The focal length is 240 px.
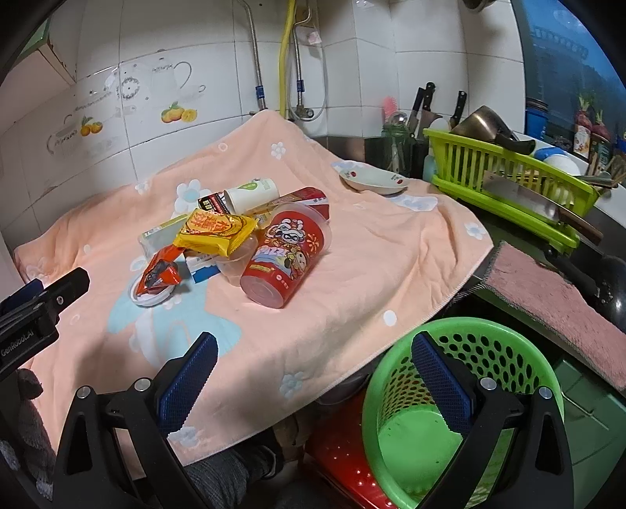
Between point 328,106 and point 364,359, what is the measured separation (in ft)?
2.590

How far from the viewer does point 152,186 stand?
47.0 cm

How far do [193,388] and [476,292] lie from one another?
37.4 cm

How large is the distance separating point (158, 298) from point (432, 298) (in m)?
0.402

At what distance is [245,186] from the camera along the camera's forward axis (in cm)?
37.4

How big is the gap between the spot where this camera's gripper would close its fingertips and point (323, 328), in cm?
13.5

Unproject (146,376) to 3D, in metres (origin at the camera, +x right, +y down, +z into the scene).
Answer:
(-0.182, 0.120, 0.197)

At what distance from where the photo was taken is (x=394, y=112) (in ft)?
1.983

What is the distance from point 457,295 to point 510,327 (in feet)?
0.353

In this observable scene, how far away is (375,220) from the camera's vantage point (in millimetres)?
423

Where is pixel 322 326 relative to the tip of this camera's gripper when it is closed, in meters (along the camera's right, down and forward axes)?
(0.011, 0.029, 0.130)

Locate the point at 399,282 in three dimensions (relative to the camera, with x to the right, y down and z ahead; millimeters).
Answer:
(123, 23, 325)

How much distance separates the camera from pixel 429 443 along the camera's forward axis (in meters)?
0.315

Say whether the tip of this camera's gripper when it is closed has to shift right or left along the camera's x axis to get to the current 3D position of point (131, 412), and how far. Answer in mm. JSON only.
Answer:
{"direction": "left", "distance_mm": 56}

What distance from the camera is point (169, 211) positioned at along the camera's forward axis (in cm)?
51.1

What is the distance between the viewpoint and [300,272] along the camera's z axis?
27.2 cm

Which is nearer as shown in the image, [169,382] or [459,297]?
[169,382]

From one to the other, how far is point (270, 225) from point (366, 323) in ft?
0.609

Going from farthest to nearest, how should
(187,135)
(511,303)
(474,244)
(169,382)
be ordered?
(187,135), (474,244), (511,303), (169,382)

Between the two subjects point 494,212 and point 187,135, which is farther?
point 187,135

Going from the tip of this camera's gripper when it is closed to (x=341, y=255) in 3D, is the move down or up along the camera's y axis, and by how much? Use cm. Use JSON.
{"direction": "up", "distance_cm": 5.2}

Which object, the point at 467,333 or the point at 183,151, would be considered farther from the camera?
the point at 183,151

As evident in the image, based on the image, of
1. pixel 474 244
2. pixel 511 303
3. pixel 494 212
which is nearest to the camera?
pixel 511 303

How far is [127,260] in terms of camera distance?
397mm

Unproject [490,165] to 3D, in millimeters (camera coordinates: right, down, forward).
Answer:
(364, -207, 359)

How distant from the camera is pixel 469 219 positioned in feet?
1.215

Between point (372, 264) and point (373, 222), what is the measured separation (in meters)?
0.120
